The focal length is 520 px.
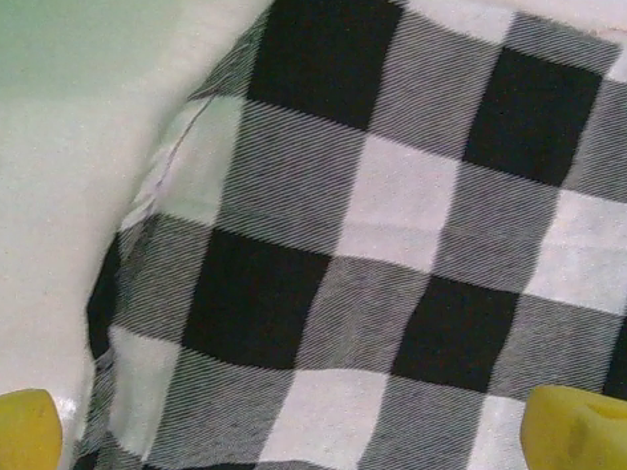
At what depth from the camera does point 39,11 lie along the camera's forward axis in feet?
0.479

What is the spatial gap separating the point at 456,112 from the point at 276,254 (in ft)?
0.256

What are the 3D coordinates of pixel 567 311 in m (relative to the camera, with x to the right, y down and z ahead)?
(0.096, 0.029, 0.204)

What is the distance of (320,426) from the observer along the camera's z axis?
0.190 meters

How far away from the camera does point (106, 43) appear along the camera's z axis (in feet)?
0.498

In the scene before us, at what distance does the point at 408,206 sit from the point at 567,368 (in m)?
0.090

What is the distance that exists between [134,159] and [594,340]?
18.2 centimetres

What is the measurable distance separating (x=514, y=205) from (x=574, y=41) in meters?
0.060

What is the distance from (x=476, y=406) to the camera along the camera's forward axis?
7.88 inches

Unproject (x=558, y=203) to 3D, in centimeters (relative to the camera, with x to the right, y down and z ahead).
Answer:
(8.9, -1.2, 19.6)

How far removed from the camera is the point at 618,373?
20.4cm

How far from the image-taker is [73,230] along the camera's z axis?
16.2 cm

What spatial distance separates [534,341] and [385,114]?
10.3 cm

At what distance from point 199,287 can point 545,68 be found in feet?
0.457

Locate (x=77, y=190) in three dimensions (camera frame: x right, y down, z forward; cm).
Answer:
(-7.4, -1.4, 15.9)

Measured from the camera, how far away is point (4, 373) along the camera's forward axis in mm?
167

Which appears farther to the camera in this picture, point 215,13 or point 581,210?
point 581,210

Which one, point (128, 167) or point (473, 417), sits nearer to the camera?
point (128, 167)

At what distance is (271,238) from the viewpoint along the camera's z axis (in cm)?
17.1

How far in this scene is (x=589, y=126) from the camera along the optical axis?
192 mm
